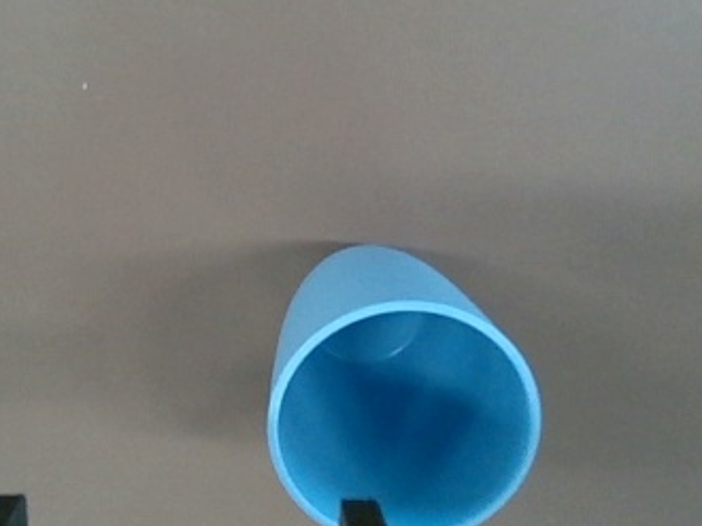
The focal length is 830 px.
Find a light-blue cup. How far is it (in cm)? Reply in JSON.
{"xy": [403, 401], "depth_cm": 31.0}
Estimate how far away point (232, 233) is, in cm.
33.0
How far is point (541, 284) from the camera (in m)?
0.332
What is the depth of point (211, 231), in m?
0.330
